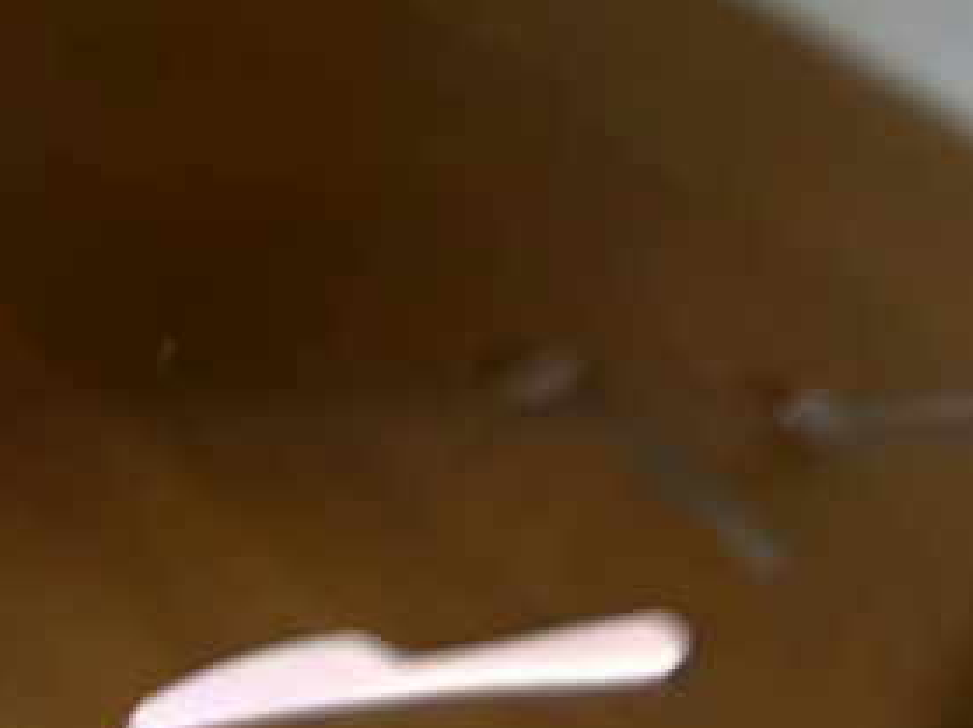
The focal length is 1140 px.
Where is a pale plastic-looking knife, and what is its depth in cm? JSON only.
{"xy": [418, 673], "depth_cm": 36.6}
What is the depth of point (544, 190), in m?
0.510
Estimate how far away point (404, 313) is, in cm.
45.4
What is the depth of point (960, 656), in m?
0.407
